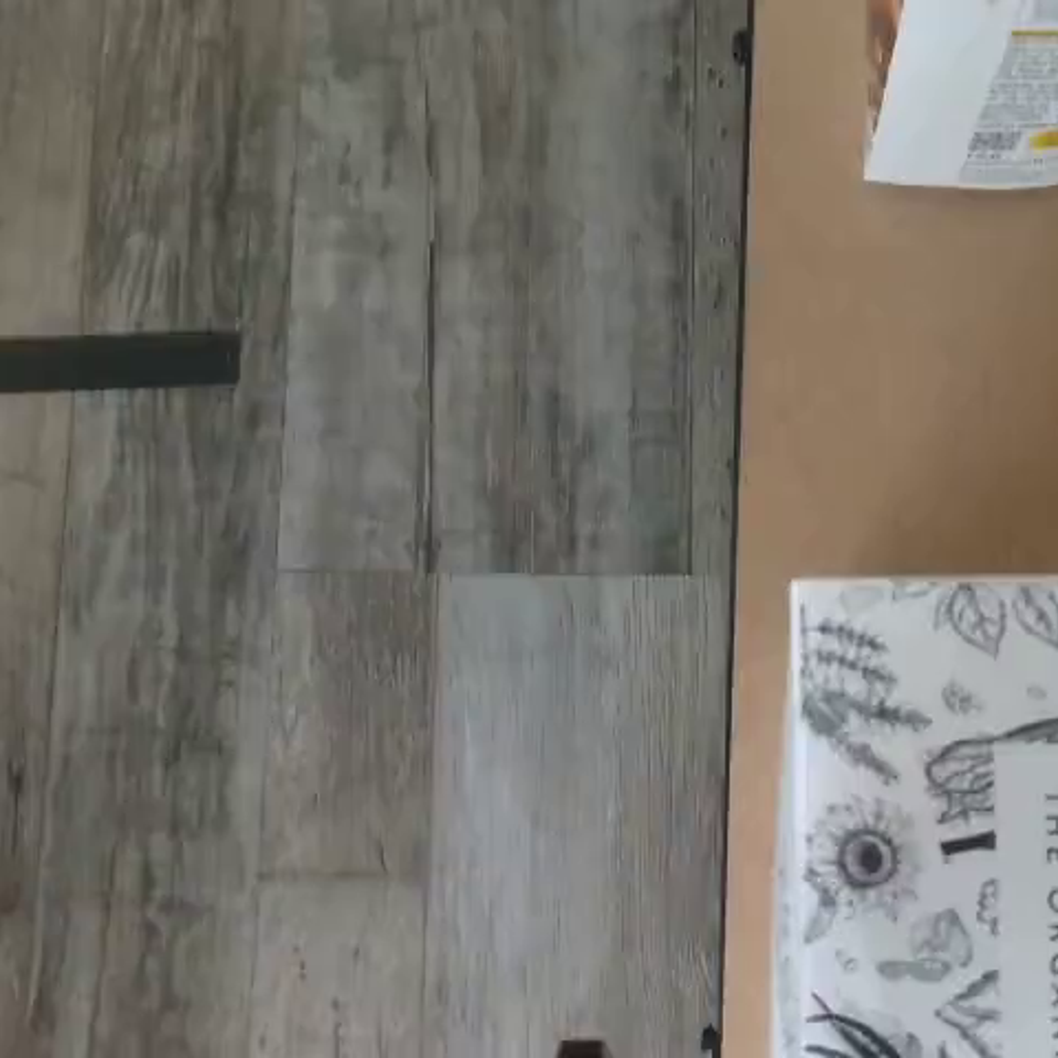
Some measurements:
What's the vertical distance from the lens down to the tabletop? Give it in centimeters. The camera is at 35.3 centimeters.
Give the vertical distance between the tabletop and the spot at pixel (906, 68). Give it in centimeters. It's 7.1 centimeters up.
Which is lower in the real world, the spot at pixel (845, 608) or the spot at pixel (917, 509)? It's the spot at pixel (917, 509).
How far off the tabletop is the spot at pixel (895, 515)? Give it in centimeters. Its height is 0.0 centimeters.
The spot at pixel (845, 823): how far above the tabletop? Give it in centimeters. Its height is 18.4 centimeters.
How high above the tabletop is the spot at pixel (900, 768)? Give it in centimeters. Its height is 18.5 centimeters.
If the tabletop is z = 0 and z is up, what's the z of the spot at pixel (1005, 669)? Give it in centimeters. Its height is 18.5 centimeters.
